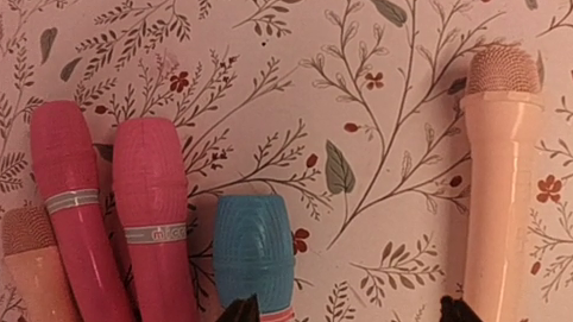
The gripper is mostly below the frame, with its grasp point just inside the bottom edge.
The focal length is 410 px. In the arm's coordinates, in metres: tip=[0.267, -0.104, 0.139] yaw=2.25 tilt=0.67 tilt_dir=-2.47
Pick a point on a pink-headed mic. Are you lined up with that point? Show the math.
Pink-headed mic: pixel (61, 138)
Where the gripper would land if lowered straight down: (346, 256)
Offset right in the picture ≈ -0.174 m
Offset up in the picture ≈ 0.062 m
Picture right, in the arm's axes = (cos(yaw), sin(yaw)) = (cos(2.25), sin(2.25)) = (-0.628, 0.778)
Picture up, in the arm's axes = (-sin(yaw), cos(yaw)) = (-0.778, -0.628)
Move = offset right × picture right + offset up × picture up = -0.174 × (-0.628, 0.778) + 0.062 × (-0.778, -0.628) = (0.061, -0.174) m
Goal = tip + move = (0.267, -0.104) + (0.061, -0.174) = (0.328, -0.278) m
Length of the move = √(0.061² + (-0.174)²) = 0.184 m
Lined up (within 0.02 m)? 0.184 ≥ 0.02, so no
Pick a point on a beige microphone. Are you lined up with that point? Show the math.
Beige microphone: pixel (502, 107)
Where the gripper would land if lowered straight down: (346, 256)
Offset right in the picture ≈ 0.083 m
Offset up in the picture ≈ 0.080 m
Picture right, in the arm's axes = (cos(yaw), sin(yaw)) = (cos(2.25), sin(2.25)) = (-0.628, 0.778)
Picture up, in the arm's axes = (-sin(yaw), cos(yaw)) = (-0.778, -0.628)
Move = offset right × picture right + offset up × picture up = 0.083 × (-0.628, 0.778) + 0.080 × (-0.778, -0.628) = (-0.114, 0.014) m
Goal = tip + move = (0.267, -0.104) + (-0.114, 0.014) = (0.153, -0.090) m
Length of the move = √((-0.114)² + 0.014²) = 0.115 m
Lined up (within 0.02 m)? 0.115 ≥ 0.02, so no
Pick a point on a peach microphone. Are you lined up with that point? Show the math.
Peach microphone: pixel (32, 256)
Where the gripper would land if lowered straight down: (346, 256)
Offset right in the picture ≈ -0.189 m
Offset up in the picture ≈ -0.012 m
Picture right, in the arm's axes = (cos(yaw), sin(yaw)) = (cos(2.25), sin(2.25)) = (-0.628, 0.778)
Picture up, in the arm's axes = (-sin(yaw), cos(yaw)) = (-0.778, -0.628)
Move = offset right × picture right + offset up × picture up = -0.189 × (-0.628, 0.778) + (-0.012) × (-0.778, -0.628) = (0.128, -0.140) m
Goal = tip + move = (0.267, -0.104) + (0.128, -0.140) = (0.395, -0.244) m
Length of the move = √(0.128² + (-0.140)²) = 0.190 m
Lined up (within 0.02 m)? 0.190 ≥ 0.02, so no
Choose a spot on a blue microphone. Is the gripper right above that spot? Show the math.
Blue microphone: pixel (253, 259)
Where the gripper would land if lowered straight down: (346, 256)
Offset right in the picture ≈ -0.047 m
Offset up in the picture ≈ 0.003 m
Picture right, in the arm's axes = (cos(yaw), sin(yaw)) = (cos(2.25), sin(2.25)) = (-0.628, 0.778)
Picture up, in the arm's axes = (-sin(yaw), cos(yaw)) = (-0.778, -0.628)
Move = offset right × picture right + offset up × picture up = -0.047 × (-0.628, 0.778) + 0.003 × (-0.778, -0.628) = (0.027, -0.038) m
Goal = tip + move = (0.267, -0.104) + (0.027, -0.038) = (0.294, -0.142) m
Length of the move = √(0.027² + (-0.038)²) = 0.047 m
Lined up (within 0.02 m)? 0.047 ≥ 0.02, so no
